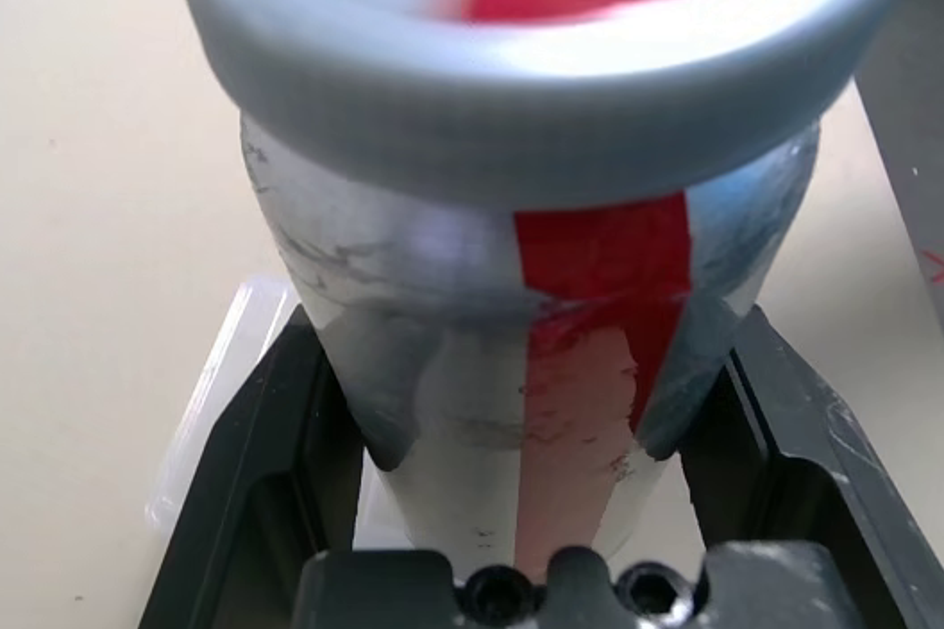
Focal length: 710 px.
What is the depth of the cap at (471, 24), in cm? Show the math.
Real size ≈ 5.0 cm
Endpoints: (197, 24), (875, 24)
Apparent size = 875 - 197 = 678 px
Depth = focal length * real size / apparent size = 710 * 5.0 / 678 = 5.2 cm
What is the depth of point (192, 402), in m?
0.24
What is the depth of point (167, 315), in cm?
26.2
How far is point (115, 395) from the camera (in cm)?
24.1
